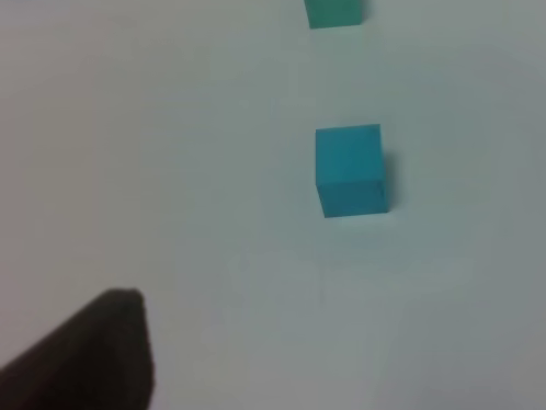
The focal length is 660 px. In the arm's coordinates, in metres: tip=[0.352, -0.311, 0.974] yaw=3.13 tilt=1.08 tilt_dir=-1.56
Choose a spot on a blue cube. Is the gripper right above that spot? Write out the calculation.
Blue cube: pixel (349, 170)
Going straight down, the gripper lands: below the picture
Gap right in the picture ≈ -0.010 m
Gap up in the picture ≈ 0.182 m
Picture right, in the arm's axes = (cos(yaw), sin(yaw)) = (cos(3.13), sin(3.13)) = (-1.000, 0.012)
Picture up, in the arm's axes = (-sin(yaw), cos(yaw)) = (-0.012, -1.000)
Move = gap right × picture right + gap up × picture up = -0.010 × (-1.000, 0.012) + 0.182 × (-0.012, -1.000) = (0.008, -0.182) m
Target = tip + move = (0.352, -0.311) + (0.008, -0.182) = (0.360, -0.493) m
Distance to move = √(0.008² + (-0.182)²) = 0.182 m
Lined up (within 0.02 m)? 0.182 ≥ 0.02, so no
